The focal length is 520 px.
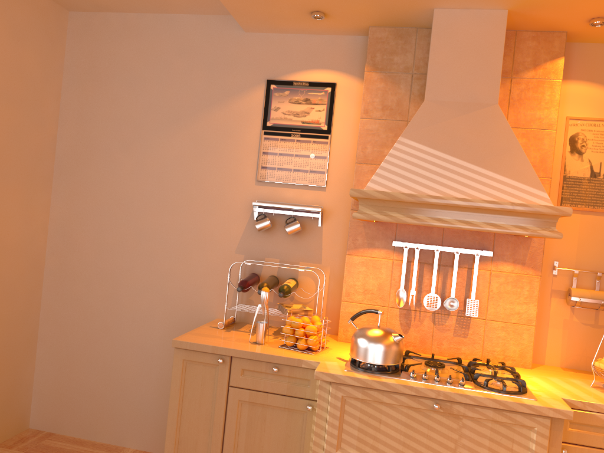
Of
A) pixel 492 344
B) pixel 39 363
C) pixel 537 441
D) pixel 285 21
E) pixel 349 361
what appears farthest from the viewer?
pixel 39 363

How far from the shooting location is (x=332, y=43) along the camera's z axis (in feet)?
9.92

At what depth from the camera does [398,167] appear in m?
2.37

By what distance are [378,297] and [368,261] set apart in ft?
0.67

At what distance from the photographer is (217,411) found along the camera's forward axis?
98.9 inches

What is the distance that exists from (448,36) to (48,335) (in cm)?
296

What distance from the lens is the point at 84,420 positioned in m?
3.31

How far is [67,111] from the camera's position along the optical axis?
335 centimetres

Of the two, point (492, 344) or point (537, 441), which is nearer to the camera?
point (537, 441)

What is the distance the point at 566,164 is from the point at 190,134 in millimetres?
2139

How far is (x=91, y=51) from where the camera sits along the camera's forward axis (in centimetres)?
332

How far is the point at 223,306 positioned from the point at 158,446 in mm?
965

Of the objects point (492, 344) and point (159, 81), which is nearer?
point (492, 344)

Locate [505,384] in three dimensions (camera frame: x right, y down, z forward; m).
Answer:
(0.85, 0.66, 2.18)

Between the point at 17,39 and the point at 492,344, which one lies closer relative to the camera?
the point at 492,344

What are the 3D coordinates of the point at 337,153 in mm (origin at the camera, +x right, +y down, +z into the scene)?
(206, -423, 3014)

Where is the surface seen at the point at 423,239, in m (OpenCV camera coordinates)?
(0.64, 0.07, 2.77)

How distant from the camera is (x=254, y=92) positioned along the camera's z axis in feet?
10.2

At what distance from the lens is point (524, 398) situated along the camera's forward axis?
215 centimetres

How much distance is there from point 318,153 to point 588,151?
4.73ft

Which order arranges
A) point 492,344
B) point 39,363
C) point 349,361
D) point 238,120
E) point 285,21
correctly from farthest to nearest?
point 39,363
point 238,120
point 285,21
point 492,344
point 349,361

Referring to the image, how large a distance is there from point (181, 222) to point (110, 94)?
0.94 m

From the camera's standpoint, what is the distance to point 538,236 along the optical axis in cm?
217
